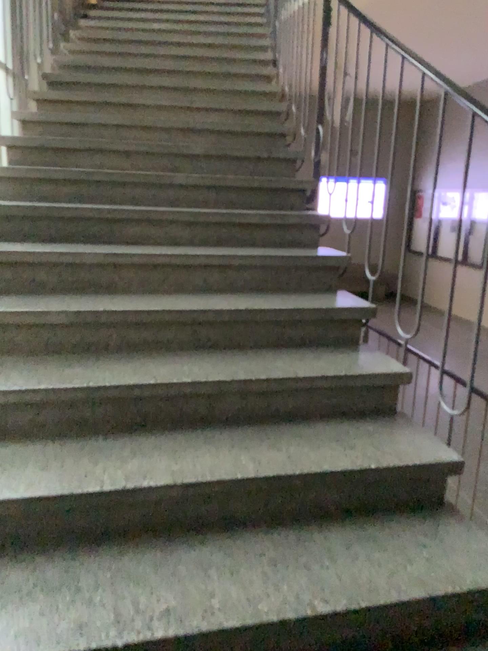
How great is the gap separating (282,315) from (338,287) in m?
0.41

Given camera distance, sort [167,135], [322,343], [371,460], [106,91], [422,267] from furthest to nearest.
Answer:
[106,91] → [167,135] → [322,343] → [422,267] → [371,460]

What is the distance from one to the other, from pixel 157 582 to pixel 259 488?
1.12ft

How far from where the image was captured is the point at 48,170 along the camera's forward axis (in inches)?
102

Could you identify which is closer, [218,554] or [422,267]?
[218,554]

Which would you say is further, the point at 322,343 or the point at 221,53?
the point at 221,53

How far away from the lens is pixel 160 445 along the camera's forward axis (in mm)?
1540

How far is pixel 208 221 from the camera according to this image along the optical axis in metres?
2.44

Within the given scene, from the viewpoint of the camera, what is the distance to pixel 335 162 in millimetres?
2523

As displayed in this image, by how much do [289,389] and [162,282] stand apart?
75 centimetres

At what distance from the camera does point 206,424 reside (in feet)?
5.44

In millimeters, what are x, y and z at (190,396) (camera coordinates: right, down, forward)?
(-159, 238, 1624)

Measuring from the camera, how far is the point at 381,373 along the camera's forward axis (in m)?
1.76

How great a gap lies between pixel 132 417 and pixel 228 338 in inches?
18.6

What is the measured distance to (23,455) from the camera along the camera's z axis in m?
1.45

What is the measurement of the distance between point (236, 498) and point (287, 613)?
327 mm

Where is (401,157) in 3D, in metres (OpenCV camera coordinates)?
(0.55, -0.56, 1.85)

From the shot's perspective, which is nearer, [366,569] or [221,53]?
[366,569]

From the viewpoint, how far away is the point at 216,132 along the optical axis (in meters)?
3.11

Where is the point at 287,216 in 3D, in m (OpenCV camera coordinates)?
(0.21, -0.49, 2.54)

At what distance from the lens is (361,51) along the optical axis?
2.40 m

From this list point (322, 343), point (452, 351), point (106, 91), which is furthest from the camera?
point (106, 91)

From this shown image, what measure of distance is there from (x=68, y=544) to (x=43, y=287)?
1051 mm
